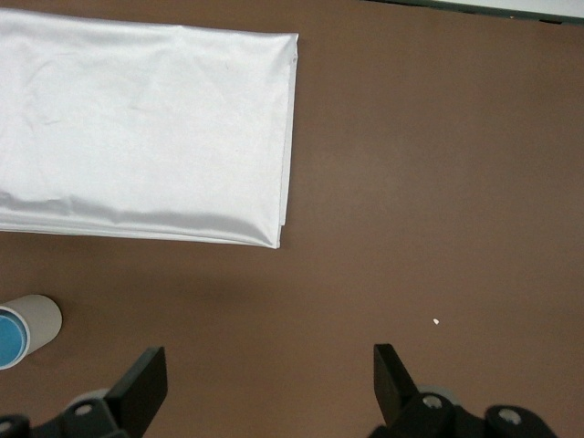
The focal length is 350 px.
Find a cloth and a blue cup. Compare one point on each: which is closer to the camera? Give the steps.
Cloth: at (149, 131), depth ~ 58.1 cm
Blue cup: at (15, 324), depth ~ 49.9 cm
Compare the depths: 49.9 < 58.1
Closer to the camera: blue cup
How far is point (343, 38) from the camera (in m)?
0.583
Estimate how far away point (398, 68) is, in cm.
58.7
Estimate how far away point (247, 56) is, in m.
0.577
